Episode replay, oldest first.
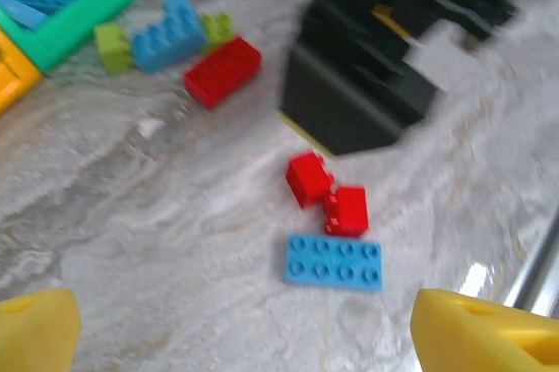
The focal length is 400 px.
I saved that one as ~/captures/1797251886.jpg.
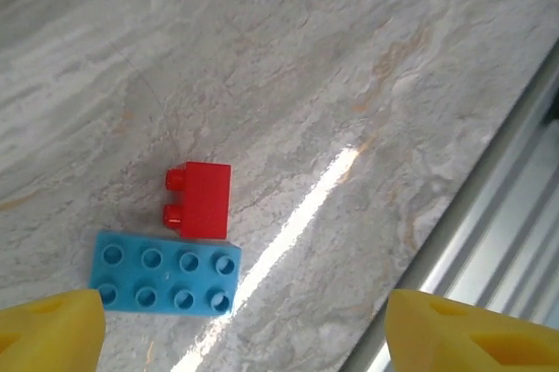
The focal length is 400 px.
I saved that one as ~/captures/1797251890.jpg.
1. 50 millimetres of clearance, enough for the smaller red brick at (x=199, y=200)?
Yep.
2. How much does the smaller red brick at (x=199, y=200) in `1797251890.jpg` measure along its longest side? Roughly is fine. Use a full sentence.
Physically, the smaller red brick at (x=199, y=200) in `1797251890.jpg` is about 32 millimetres in length.
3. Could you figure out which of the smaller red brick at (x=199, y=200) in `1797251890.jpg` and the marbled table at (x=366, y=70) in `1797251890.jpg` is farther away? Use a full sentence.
Between the smaller red brick at (x=199, y=200) in `1797251890.jpg` and the marbled table at (x=366, y=70) in `1797251890.jpg`, the more distant from the lens is the marbled table.
